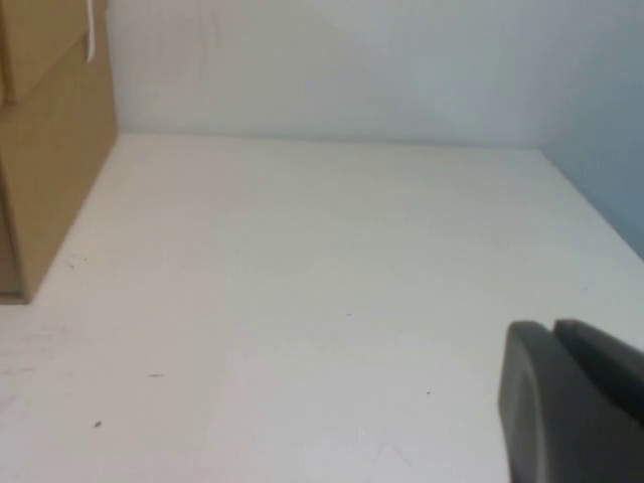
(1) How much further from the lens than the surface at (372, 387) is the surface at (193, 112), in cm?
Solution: About 36.1 centimeters.
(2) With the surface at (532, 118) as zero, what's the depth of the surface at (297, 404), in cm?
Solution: Looks like -39.3 centimeters.
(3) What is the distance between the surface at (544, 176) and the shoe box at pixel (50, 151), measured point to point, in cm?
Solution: They're about 51.8 centimeters apart.
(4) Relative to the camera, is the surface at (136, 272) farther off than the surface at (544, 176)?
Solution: nope
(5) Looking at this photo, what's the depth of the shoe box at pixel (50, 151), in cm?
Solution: The depth is 47.8 centimeters.
